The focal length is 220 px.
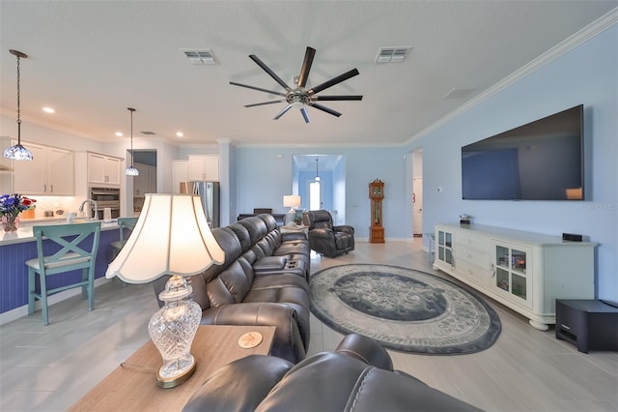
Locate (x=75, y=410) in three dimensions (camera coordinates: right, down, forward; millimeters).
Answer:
(-638, 559, 593)

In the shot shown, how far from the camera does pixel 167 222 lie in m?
0.75

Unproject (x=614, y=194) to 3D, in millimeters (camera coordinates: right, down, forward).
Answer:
(2700, -98, 1916)

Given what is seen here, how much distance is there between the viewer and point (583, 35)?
81.0 inches

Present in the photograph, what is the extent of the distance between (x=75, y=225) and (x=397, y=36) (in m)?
3.77

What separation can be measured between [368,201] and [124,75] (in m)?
5.53

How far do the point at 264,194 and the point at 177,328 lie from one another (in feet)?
18.5

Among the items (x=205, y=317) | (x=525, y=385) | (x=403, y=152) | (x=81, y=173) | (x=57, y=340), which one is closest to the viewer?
(x=205, y=317)

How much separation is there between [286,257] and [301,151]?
4.30 m

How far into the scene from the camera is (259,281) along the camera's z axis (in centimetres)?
202

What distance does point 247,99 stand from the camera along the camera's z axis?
3.41m

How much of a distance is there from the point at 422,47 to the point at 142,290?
4412 mm

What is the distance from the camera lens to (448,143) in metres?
4.16

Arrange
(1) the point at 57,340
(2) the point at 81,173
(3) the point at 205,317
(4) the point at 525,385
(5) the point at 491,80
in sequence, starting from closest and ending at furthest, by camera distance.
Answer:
(3) the point at 205,317
(4) the point at 525,385
(1) the point at 57,340
(5) the point at 491,80
(2) the point at 81,173

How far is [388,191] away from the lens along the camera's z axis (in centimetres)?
612

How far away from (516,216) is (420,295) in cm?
161

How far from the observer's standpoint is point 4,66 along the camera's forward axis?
2.59m

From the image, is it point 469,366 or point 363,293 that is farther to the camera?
point 363,293

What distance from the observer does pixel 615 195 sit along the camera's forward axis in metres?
1.91

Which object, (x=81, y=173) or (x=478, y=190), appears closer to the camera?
(x=478, y=190)

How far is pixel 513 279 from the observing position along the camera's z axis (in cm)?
228

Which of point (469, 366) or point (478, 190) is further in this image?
point (478, 190)

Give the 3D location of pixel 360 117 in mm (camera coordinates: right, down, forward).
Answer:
(986, -1687, 4141)
